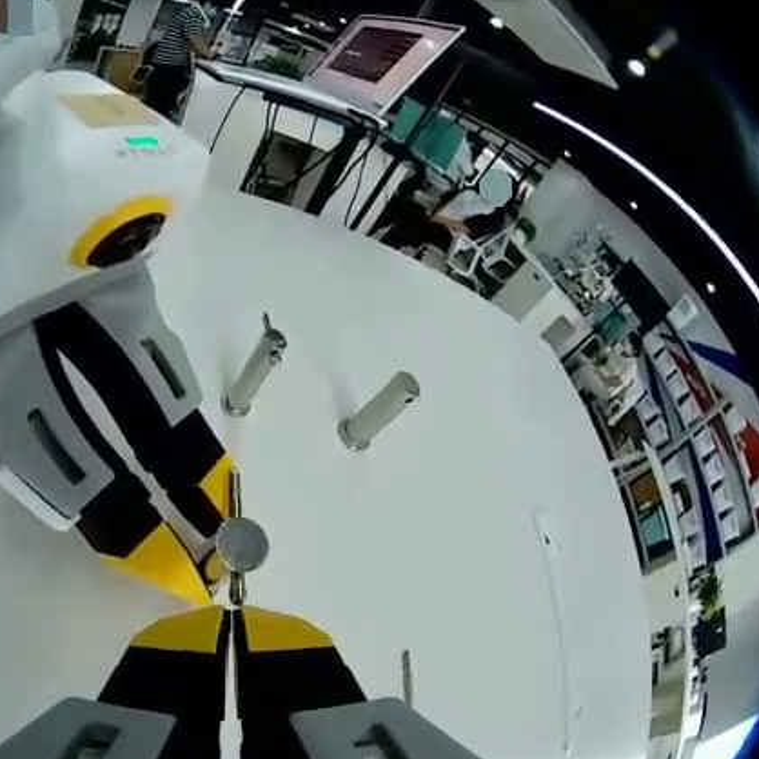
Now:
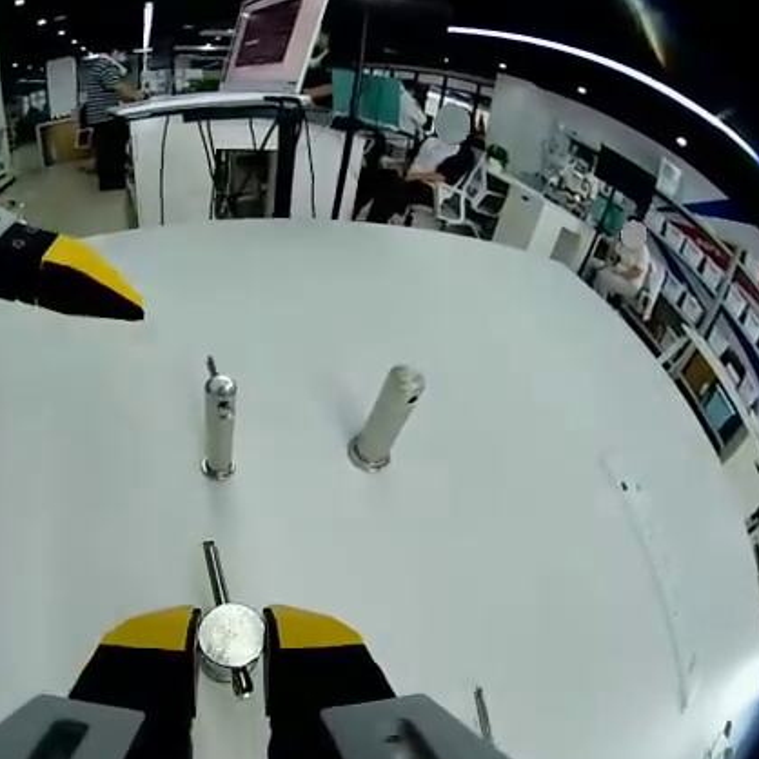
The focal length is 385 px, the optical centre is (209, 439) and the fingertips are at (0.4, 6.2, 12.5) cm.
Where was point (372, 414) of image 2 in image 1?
[369, 403]
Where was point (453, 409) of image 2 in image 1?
[430, 425]
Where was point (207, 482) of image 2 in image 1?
[224, 414]
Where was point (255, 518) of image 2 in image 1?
[258, 455]
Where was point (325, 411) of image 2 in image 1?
[327, 388]
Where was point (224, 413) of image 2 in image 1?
[273, 360]
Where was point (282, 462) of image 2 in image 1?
[286, 418]
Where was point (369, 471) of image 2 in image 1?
[351, 448]
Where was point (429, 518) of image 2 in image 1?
[389, 502]
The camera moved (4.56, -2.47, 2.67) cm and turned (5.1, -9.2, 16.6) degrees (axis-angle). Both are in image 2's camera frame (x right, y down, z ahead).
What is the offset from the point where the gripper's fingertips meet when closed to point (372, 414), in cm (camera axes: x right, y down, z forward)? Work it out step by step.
In image 1: (369, 403)
Lens distortion: small
Without the rotation = (369, 403) rotated by (-5.1, 9.2, -16.6) degrees = (431, 379)
Disparity in x = 431 - 372 = 59 px
Pixels from centre = 431 - 209 = 222 px
Depth = (focal length * move right - pixels from centre * move ahead) / disparity = (385 * 4.56 - 222 * 2.67) / 59 = (1755.6 - 592.74) / 59 = 1162.86 / 59 = 19.7 cm
Right of the camera: about 8.9 cm
Down from the camera: about -1.3 cm
From the fingertips = (right, down, depth) - fingertips = (8.9, -1.3, 19.7) - (0.4, 6.2, 12.5) = (8.5, -7.5, 7.2) cm
If I closed now, would that point be between the fingertips? no
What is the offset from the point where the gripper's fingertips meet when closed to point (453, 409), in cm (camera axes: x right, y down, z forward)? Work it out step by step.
In image 1: (430, 425)
Lens distortion: too large to triangulate
Estimated depth: about 24.1 cm
Right of the camera: about 17.8 cm
Down from the camera: about -2.2 cm
From the fingertips = (right, down, depth) - fingertips = (17.8, -2.2, 24.1) - (0.4, 6.2, 12.5) = (17.4, -8.4, 11.6) cm
If I closed now, would that point be between the fingertips? no
